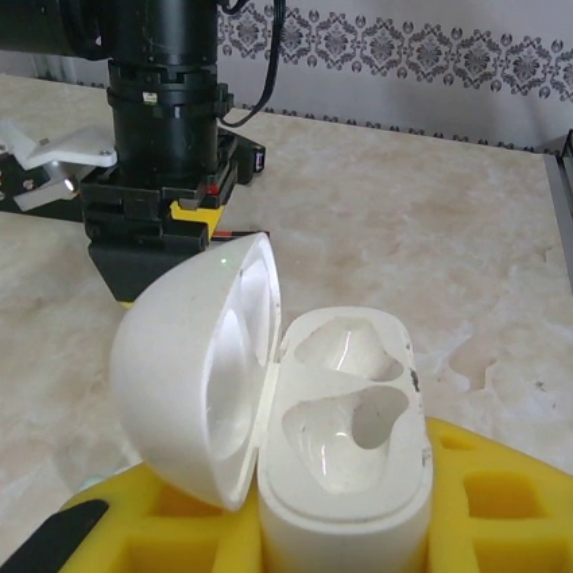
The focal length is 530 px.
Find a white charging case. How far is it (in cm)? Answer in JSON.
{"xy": [321, 407], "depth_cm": 7.0}
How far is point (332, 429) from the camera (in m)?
0.069
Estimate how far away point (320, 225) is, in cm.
45.2
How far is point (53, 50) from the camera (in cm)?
25.7
